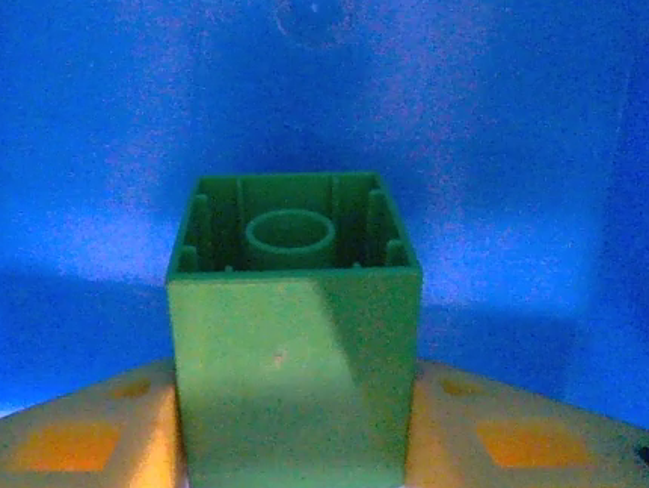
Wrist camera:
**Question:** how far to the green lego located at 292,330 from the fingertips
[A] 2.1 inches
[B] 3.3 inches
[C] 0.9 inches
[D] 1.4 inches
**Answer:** [C] 0.9 inches

